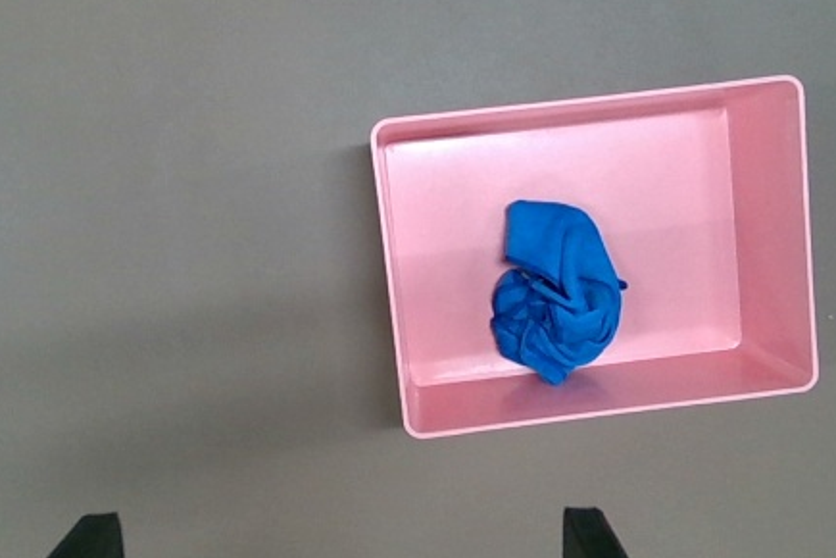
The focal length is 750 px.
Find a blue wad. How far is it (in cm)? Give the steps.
Location: (556, 293)
Endpoints: (544, 380), (572, 208)
Size in the image = sqrt((572 - 544)**2 + (380 - 208)**2) = 174 px
Physical size ~ 14.7 cm
Distance from the camera = focal length * physical size / size in the image = 750 * 14.7 / 174 = 63.4 cm
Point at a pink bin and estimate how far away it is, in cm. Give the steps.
Location: (590, 106)
Endpoints: (387, 281), (809, 235)
Size in the image = sqrt((809 - 387)**2 + (281 - 235)**2) = 424 px
Physical size ~ 33.7 cm
Distance from the camera = focal length * physical size / size in the image = 750 * 33.7 / 424 = 59.6 cm
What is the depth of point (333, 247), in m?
0.643
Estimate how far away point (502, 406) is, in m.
0.602
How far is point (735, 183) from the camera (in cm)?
64.3
